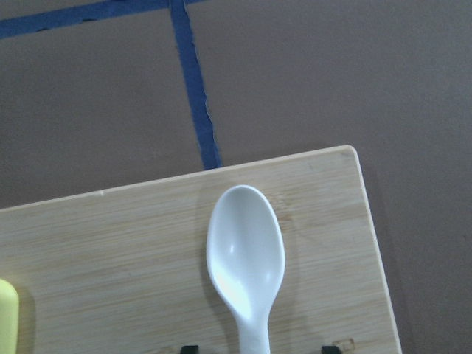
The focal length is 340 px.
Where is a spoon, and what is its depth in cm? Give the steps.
Position in the image: (245, 243)
Edges: (208, 269), (284, 269)
Size in the image = 284 - 208 = 76 px
Real size ≈ 3.3 cm
Distance = focal length · real size / size in the image = 340 · 3.3 / 76 = 14.8 cm
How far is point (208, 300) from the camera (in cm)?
15.4
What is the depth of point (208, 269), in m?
0.149
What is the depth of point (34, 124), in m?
0.174
